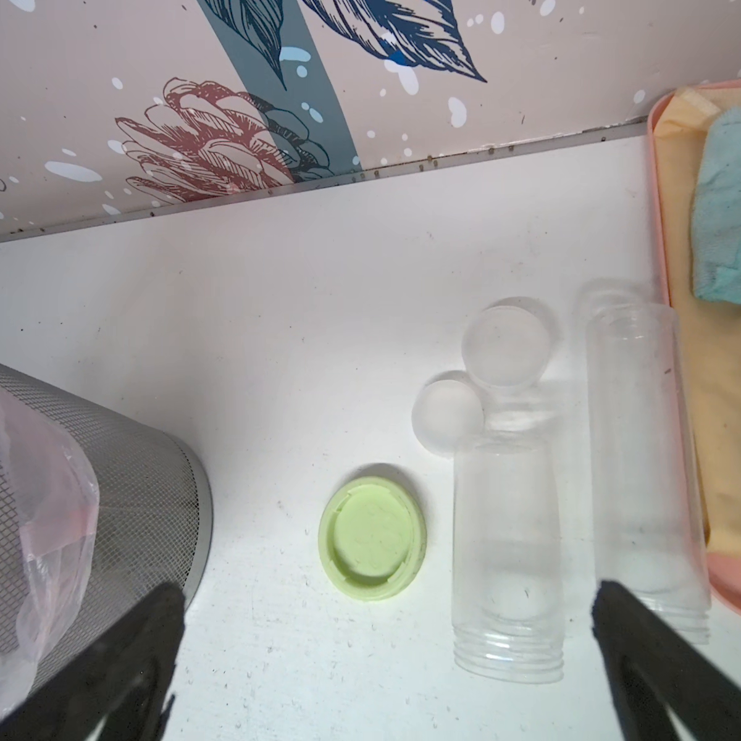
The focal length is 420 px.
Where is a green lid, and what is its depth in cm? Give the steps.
Position in the image: (372, 536)
Endpoints: (318, 538), (425, 538)
Size in pixels = 425 - 318 = 107 px
Actual size: about 8.0 cm
Distance from the camera = focal length * actual size / size in pixels = 420 * 8.0 / 107 = 31.4 cm
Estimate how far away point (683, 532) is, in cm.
25.9
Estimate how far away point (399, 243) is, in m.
0.404
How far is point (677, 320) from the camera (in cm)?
29.4
